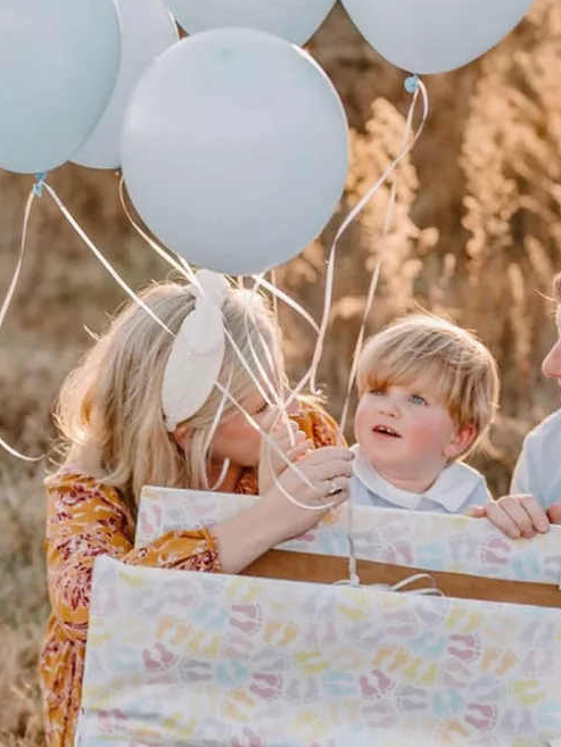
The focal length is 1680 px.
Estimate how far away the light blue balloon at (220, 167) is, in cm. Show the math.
Edges: (234, 28), (234, 276)
Actual size ≈ 32.0 cm
Size in the image = 276 - 28 = 248 px
Depth = focal length × actual size / size in the image = 1680 × 32.0 / 248 = 216.8 cm
